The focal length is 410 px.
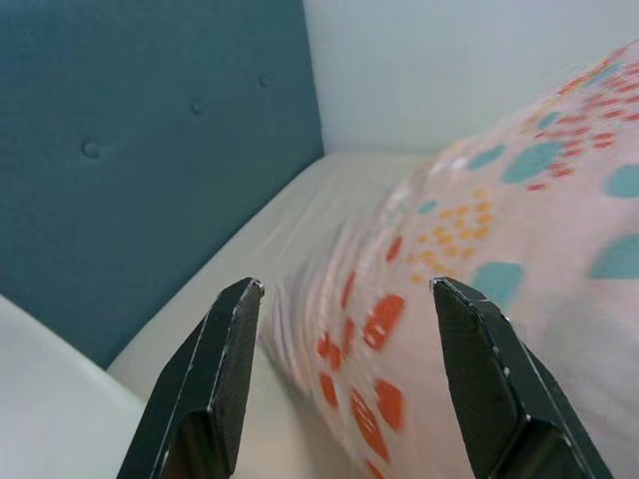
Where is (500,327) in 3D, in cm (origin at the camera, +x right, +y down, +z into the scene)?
(3.6, 1.8, 8.3)

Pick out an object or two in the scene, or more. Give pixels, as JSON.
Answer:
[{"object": "patterned pillow", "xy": [480, 258]}]

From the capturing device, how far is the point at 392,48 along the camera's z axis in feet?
2.853

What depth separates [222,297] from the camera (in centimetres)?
9.5

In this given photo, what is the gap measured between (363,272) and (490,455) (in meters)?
0.260

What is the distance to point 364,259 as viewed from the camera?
35.2 cm

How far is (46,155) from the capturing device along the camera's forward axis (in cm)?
49.0

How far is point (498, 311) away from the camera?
87 mm

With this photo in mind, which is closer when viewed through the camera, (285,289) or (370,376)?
(370,376)

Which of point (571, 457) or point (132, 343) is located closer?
point (571, 457)

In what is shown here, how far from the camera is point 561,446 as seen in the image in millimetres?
65

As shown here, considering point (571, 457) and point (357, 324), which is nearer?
point (571, 457)

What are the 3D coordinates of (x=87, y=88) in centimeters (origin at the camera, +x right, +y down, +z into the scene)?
(-30.5, -19.7, 52.3)

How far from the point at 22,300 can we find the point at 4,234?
8.4cm

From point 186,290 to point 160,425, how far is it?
0.683 m

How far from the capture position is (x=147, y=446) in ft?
0.204

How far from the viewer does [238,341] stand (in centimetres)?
8.5

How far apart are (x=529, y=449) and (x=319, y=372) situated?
0.958 ft
